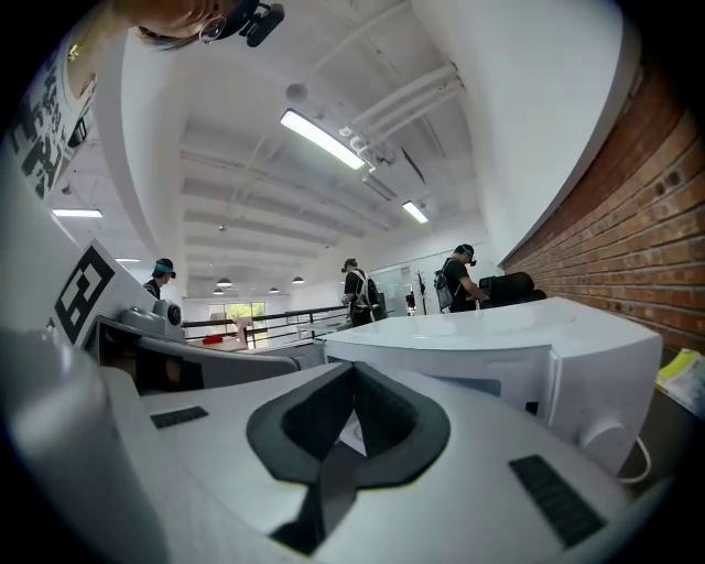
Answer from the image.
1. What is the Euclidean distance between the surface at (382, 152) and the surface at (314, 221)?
Approx. 2.70 m
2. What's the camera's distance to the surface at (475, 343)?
Approx. 0.14 m
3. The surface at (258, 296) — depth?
Approx. 4.88 m
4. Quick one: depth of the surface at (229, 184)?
Approx. 2.39 m
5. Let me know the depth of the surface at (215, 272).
Approx. 4.58 m
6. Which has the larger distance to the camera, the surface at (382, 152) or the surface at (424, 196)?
The surface at (424, 196)
